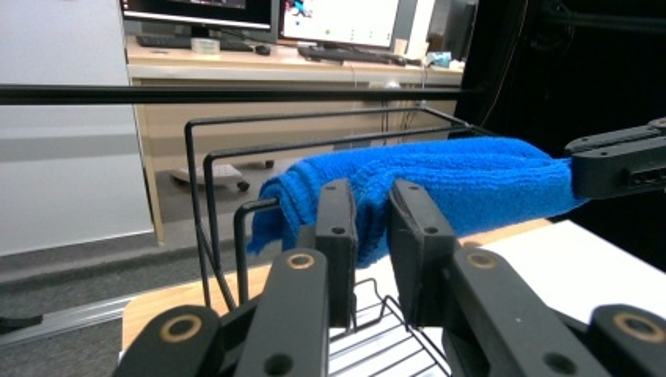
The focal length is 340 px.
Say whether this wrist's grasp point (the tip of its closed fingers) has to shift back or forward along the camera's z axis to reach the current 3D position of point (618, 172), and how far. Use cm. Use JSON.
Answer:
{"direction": "forward", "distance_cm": 4.2}

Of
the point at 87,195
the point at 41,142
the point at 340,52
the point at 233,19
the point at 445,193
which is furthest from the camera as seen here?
the point at 340,52

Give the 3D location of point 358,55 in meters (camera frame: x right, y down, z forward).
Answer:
(0.125, -0.656, 1.679)

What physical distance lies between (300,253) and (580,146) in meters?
0.163

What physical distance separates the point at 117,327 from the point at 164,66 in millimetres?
850

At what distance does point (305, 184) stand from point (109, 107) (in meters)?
1.250

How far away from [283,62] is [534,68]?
107.5 centimetres

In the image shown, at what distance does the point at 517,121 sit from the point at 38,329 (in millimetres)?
1979

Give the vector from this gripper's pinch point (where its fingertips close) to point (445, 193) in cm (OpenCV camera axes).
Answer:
(3.2, -0.5, 1.4)

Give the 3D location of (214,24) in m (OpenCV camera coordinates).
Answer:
(-0.529, -0.731, 1.505)

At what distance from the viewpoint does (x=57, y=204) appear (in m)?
1.153

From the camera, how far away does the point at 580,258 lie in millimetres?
592

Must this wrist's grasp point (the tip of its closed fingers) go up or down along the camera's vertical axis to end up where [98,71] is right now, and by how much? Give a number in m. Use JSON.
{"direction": "up", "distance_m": 0.368}

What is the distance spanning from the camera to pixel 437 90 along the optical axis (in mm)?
1384

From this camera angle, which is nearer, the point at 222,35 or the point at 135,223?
the point at 135,223

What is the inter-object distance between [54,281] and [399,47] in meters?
1.953

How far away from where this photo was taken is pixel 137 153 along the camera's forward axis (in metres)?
1.207

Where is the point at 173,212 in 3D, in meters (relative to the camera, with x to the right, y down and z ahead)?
(-0.764, 0.115, 1.624)

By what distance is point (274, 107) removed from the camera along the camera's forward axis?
1418 mm

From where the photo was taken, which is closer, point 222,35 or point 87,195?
point 87,195

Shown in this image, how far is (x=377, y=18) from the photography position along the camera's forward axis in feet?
5.792

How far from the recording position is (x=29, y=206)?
3.662 ft

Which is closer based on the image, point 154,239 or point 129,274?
point 129,274

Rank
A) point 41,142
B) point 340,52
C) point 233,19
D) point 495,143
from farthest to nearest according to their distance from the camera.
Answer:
point 340,52 → point 233,19 → point 41,142 → point 495,143

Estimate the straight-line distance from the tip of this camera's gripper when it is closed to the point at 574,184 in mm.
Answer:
120

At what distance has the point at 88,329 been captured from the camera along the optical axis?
1056 millimetres

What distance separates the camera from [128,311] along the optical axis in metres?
0.410
